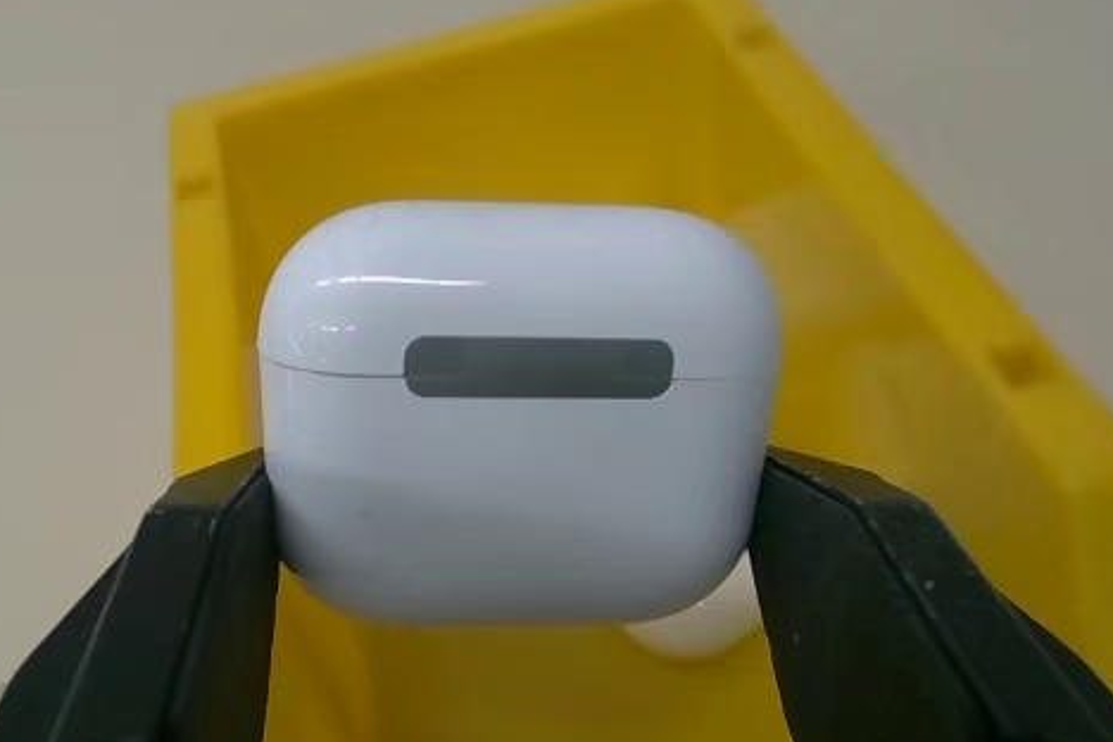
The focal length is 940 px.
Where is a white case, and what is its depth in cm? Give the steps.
Position in the image: (517, 403)
Opposite edges: (262, 413), (771, 413)
Span in pixels = 771 - 262 = 509 px
True span ≈ 4.8 cm
Distance from the camera = focal length * true span / span in pixels = 940 * 4.8 / 509 = 8.9 cm
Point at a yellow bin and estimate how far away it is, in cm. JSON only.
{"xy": [995, 453], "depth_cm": 11.4}
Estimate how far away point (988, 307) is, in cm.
12.1
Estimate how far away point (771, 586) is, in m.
0.091
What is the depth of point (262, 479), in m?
0.092
